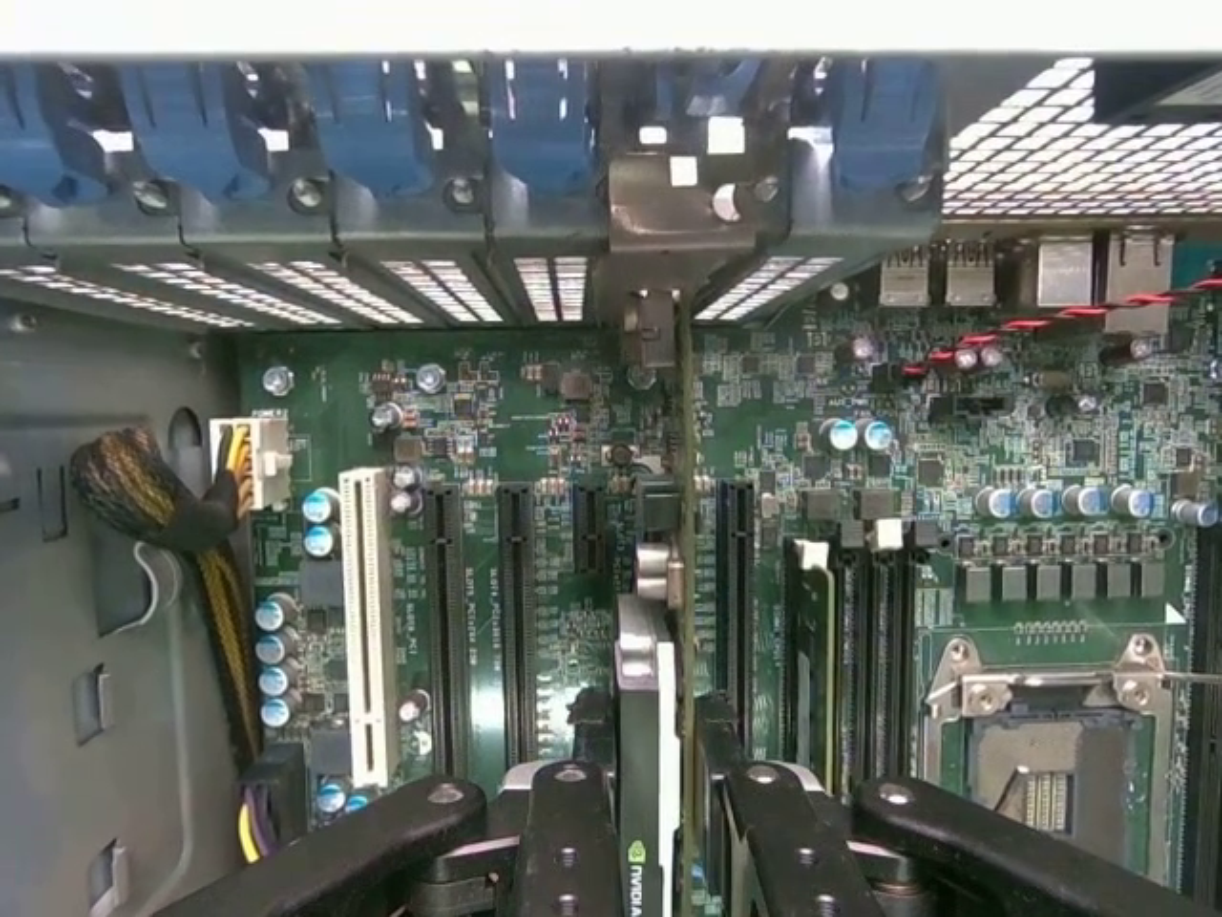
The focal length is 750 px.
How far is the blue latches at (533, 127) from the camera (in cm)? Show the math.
Actual size ≈ 1.1 cm
Opposite edges: (495, 127), (590, 127)
Size in the image = 590 - 495 = 95 px
Depth = focal length * actual size / size in the image = 750 * 1.1 / 95 = 8.7 cm
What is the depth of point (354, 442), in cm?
21.0
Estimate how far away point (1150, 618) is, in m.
0.222
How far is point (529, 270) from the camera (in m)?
0.125
